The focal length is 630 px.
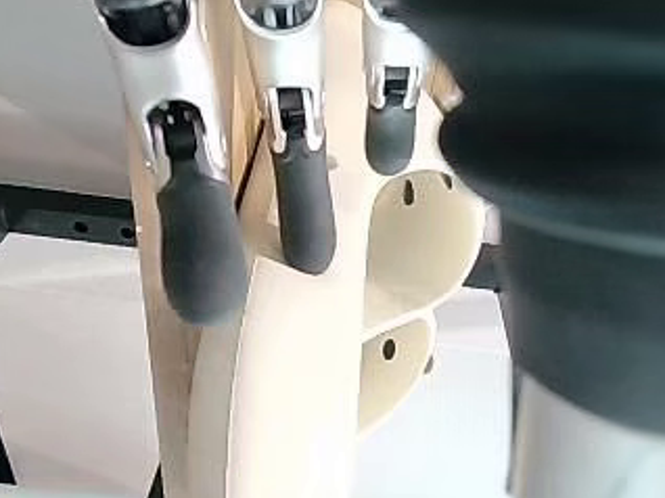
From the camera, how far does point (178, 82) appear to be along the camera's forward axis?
10.4cm

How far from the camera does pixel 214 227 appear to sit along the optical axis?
0.115 m

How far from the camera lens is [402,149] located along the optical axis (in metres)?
0.155

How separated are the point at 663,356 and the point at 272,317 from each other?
0.092m

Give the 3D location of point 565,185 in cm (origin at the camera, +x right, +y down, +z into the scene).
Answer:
(1.8, -0.5, 4.9)

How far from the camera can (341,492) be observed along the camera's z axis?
0.540 feet

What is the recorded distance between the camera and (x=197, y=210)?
113 millimetres

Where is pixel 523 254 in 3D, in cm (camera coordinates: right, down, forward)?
(1.7, 0.1, 5.7)

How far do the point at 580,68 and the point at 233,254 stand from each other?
8.3 centimetres

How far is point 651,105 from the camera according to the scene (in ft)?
0.144

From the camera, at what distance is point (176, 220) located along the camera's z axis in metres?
0.115

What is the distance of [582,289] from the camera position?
0.053 metres

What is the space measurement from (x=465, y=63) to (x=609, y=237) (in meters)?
0.018

